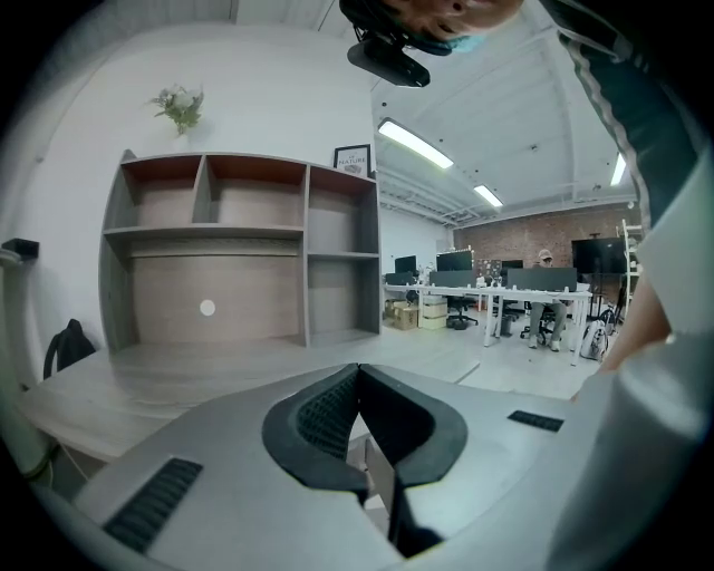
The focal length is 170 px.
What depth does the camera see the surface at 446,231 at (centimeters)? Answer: Roughly 533.8 centimeters
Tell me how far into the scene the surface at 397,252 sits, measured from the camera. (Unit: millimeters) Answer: Roughly 4445 millimeters
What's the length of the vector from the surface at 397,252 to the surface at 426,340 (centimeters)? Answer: Roughly 262.6 centimeters
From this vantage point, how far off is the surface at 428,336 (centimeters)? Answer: Roughly 267.2 centimeters
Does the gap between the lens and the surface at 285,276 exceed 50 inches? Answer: No
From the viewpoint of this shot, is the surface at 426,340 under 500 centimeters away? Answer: Yes
